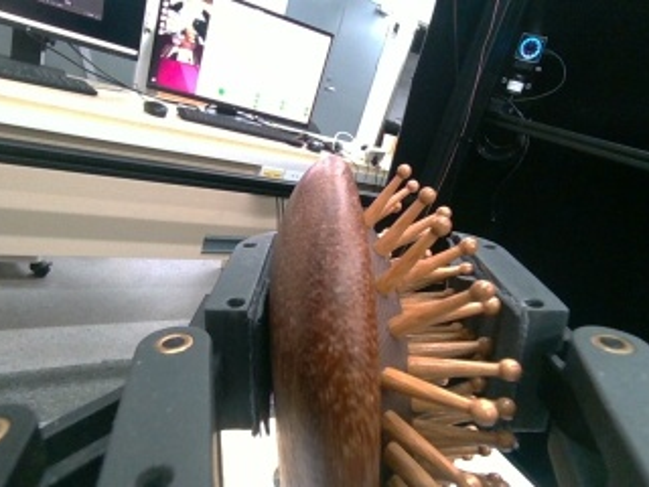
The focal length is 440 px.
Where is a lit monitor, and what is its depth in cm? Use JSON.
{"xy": [240, 61], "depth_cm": 156.1}
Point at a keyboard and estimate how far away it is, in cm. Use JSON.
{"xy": [238, 122], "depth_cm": 153.8}
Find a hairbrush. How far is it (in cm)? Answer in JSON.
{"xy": [327, 335], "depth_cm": 7.1}
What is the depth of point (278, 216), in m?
1.529
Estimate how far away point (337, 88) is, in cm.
440.0
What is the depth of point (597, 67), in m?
1.159
